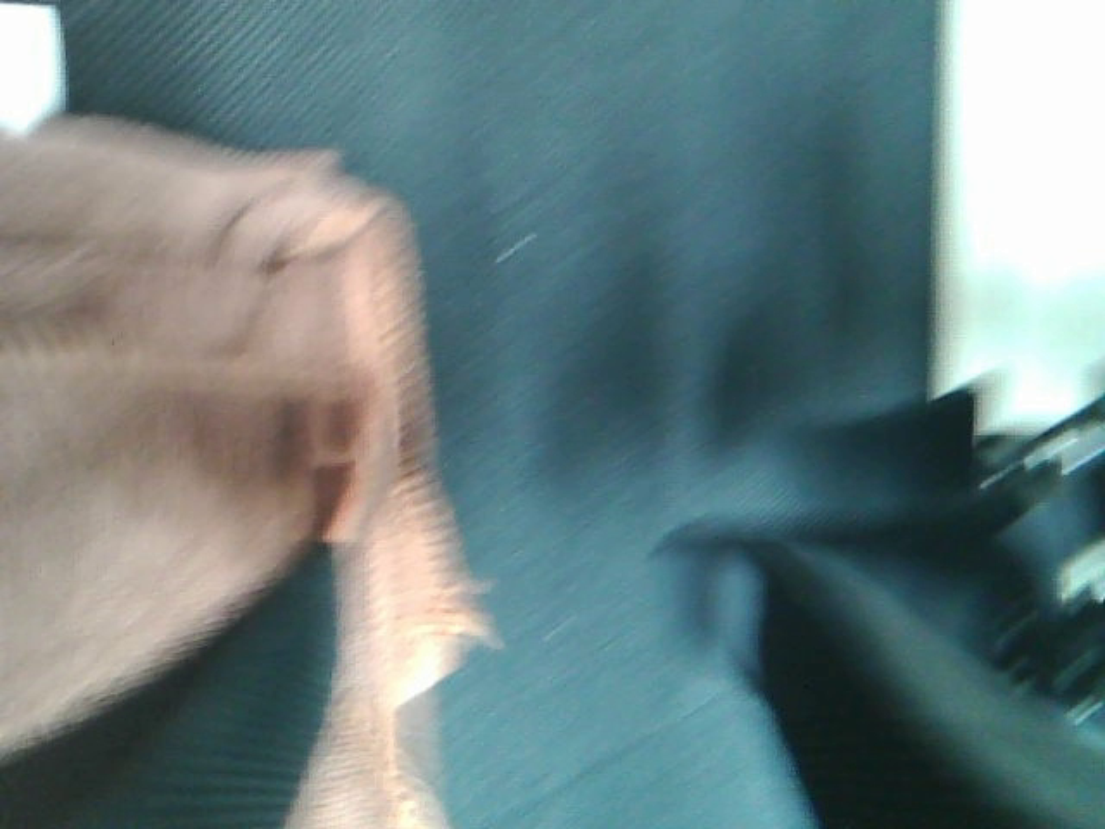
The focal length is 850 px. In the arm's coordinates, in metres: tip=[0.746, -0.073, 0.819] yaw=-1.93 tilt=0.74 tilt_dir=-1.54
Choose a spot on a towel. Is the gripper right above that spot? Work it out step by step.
Towel: at (154, 451)
Where the gripper would land: (296, 490)
Offset right in the image ≈ -0.027 m
Offset up in the image ≈ 0.012 m
Image right, in the arm's axes = (cos(yaw), sin(yaw)) = (cos(-1.93), sin(-1.93)) = (-0.352, -0.936)
Image up, in the arm's axes = (-sin(yaw), cos(yaw)) = (0.936, -0.352)
Move = offset right * image right + offset up * image up = -0.027 * (-0.352, -0.936) + 0.012 * (0.936, -0.352) = (0.021, 0.021) m
Target = tip + move = (0.746, -0.073) + (0.021, 0.021) = (0.767, -0.052) m
Length of the move = sqrt(0.021^2 + 0.021^2) = 0.030 m
Lined up (within 0.02 m)? 0.030 >= 0.02, so no
